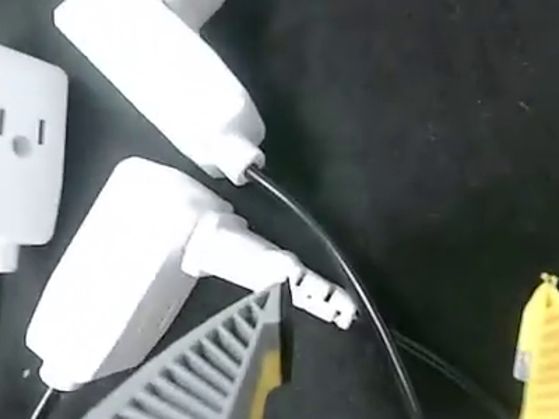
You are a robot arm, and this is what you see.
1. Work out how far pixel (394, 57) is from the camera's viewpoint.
14.9 cm.
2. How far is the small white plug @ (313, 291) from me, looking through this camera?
13.6 cm.
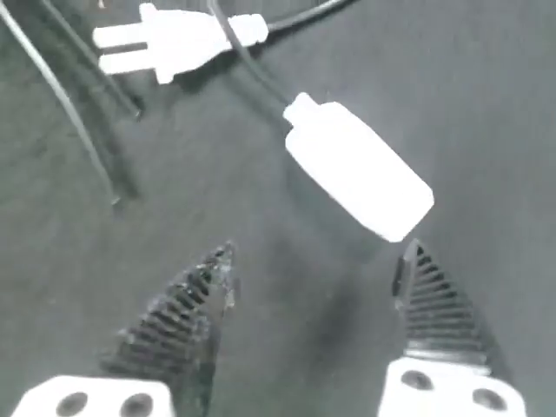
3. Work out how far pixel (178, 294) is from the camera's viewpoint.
10.3 cm.
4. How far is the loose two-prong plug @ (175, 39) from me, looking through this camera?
12.0 cm.
